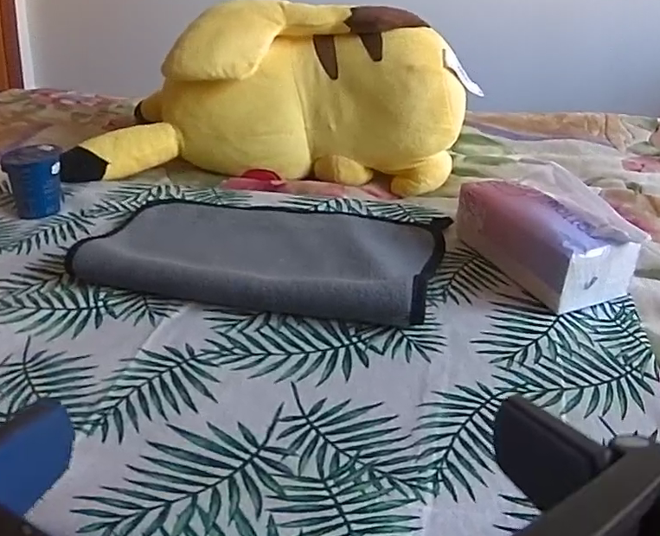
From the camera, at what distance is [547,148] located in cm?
89.9

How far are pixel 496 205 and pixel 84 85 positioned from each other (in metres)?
1.801

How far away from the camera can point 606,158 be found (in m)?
0.873

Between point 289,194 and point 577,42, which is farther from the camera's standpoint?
point 577,42

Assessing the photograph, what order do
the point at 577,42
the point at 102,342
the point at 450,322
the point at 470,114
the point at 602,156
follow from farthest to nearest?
the point at 577,42 → the point at 470,114 → the point at 602,156 → the point at 450,322 → the point at 102,342

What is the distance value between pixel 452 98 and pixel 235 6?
29.2 cm

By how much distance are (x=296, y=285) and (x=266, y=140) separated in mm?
328

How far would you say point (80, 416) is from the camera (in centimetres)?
36.5

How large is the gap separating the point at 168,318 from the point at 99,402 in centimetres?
10.6

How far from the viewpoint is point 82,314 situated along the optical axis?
1.540ft

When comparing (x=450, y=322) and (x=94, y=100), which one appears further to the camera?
(x=94, y=100)

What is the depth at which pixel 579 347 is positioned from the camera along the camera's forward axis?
1.467 feet

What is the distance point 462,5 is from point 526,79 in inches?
10.65

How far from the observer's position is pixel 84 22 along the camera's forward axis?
72.93 inches

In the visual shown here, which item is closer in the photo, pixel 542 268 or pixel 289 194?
pixel 542 268

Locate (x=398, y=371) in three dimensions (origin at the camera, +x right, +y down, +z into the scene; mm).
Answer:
(46, 69, 423)

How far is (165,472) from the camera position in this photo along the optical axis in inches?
13.01

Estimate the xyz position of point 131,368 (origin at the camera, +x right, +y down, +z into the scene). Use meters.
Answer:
(-0.132, 0.068, 0.411)

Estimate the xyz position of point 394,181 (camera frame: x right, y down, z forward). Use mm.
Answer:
(80, -106, 788)

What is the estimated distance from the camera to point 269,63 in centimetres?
74.9

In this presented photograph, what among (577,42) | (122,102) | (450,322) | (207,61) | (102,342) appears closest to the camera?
(102,342)

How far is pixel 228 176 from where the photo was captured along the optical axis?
0.781 metres

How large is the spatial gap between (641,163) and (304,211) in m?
0.550
